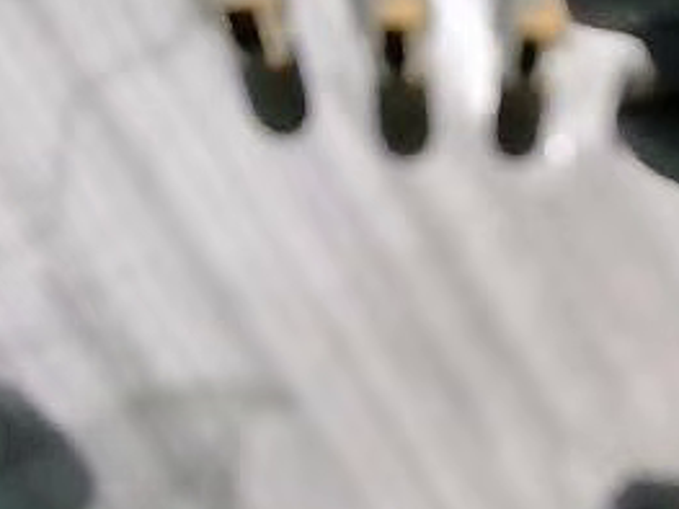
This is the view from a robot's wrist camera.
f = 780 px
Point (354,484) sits 61.8 centimeters from the camera.
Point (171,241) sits 59.4 centimeters from the camera.
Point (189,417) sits 57.7 centimeters from the camera.
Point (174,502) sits 56.3 centimeters from the camera.
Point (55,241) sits 56.3 centimeters from the camera.
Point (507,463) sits 67.4 centimeters from the camera.
